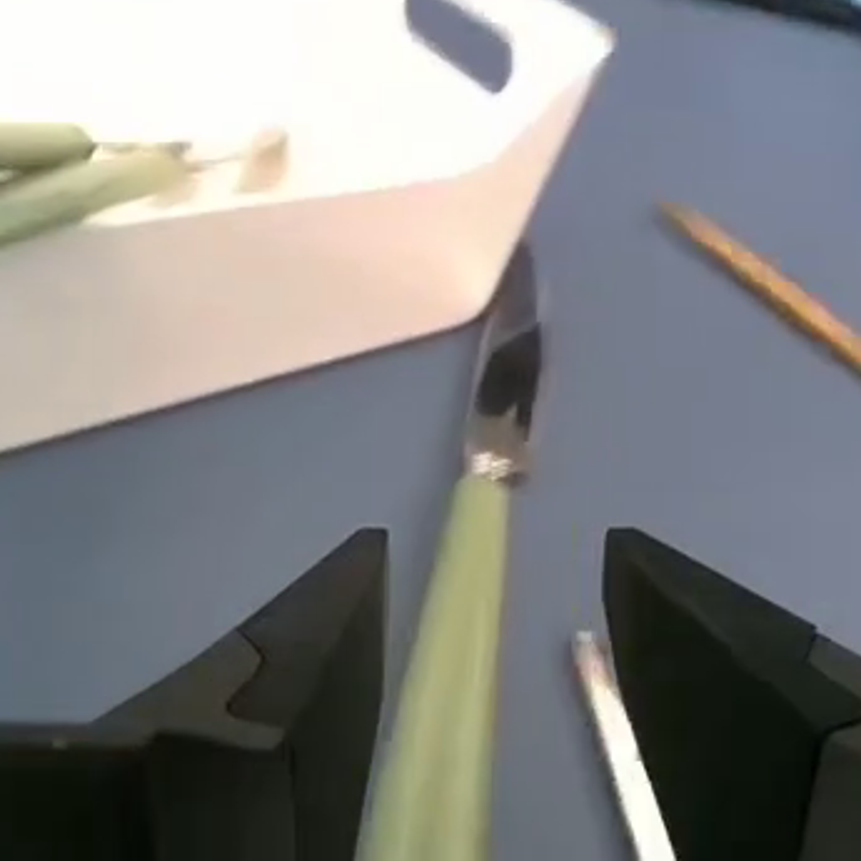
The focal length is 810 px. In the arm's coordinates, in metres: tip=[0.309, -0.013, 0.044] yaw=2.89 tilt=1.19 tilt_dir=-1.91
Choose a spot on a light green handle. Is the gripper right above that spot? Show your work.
Light green handle: pixel (430, 794)
Going straight down, the gripper lands at: (419, 729)
Gap right in the image ≈ 0.002 m
Gap up in the image ≈ -0.011 m
Image right, in the arm's axes = (cos(yaw), sin(yaw)) = (cos(2.89), sin(2.89)) = (-0.969, 0.249)
Image up, in the arm's axes = (-sin(yaw), cos(yaw)) = (-0.249, -0.969)
Move = gap right × image right + gap up × image up = 0.002 × (-0.969, 0.249) + (-0.011) × (-0.249, -0.969) = (0.001, 0.011) m
New position = tip + move = (0.309, -0.013) + (0.001, 0.011) = (0.310, -0.002) m
Distance to move = √(0.001² + 0.011²) = 0.011 m
Lined up (within 0.02 m)? 0.011 < 0.02, so yes
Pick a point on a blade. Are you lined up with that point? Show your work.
Blade: pixel (515, 333)
Going straight down, the gripper lands at: (419, 729)
Gap right in the image ≈ 0.028 m
Gap up in the image ≈ 0.123 m
Image right, in the arm's axes = (cos(yaw), sin(yaw)) = (cos(2.89), sin(2.89)) = (-0.969, 0.249)
Image up, in the arm's axes = (-sin(yaw), cos(yaw)) = (-0.249, -0.969)
Move = gap right × image right + gap up × image up = 0.028 × (-0.969, 0.249) + 0.123 × (-0.249, -0.969) = (-0.058, -0.112) m
New position = tip + move = (0.309, -0.013) + (-0.058, -0.112) = (0.251, -0.125) m
Distance to move = √((-0.058)² + (-0.112)²) = 0.126 m
Lined up (within 0.02 m)? 0.126 ≥ 0.02, so no
